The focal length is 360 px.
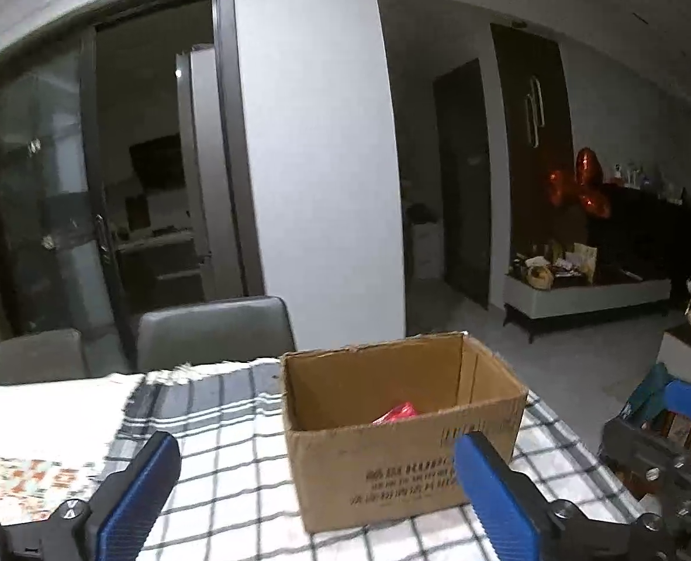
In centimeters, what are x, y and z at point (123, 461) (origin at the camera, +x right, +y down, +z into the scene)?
(-33.5, 26.2, 41.4)

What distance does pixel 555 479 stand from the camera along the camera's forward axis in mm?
346

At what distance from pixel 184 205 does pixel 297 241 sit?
99.16 inches

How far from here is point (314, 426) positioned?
1.433 feet

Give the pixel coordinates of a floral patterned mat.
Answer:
(0, 492)

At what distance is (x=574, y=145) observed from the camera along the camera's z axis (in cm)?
232.7

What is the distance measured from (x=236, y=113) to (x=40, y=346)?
1.09 m

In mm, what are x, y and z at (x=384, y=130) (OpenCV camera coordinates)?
(166, -625, 1392)

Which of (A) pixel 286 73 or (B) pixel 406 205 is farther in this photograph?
(B) pixel 406 205

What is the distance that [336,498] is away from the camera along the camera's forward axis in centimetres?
29.6

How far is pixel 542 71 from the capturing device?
2.12 meters

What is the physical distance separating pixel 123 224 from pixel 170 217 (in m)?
0.56

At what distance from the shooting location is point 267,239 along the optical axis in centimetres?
142.9

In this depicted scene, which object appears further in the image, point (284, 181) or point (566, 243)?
point (566, 243)

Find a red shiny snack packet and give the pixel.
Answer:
(394, 413)

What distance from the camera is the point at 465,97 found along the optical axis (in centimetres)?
272.5

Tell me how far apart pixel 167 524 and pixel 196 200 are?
1.51 m

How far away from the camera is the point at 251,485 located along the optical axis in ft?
1.26

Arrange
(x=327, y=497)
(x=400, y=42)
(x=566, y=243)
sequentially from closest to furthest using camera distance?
(x=327, y=497) < (x=566, y=243) < (x=400, y=42)
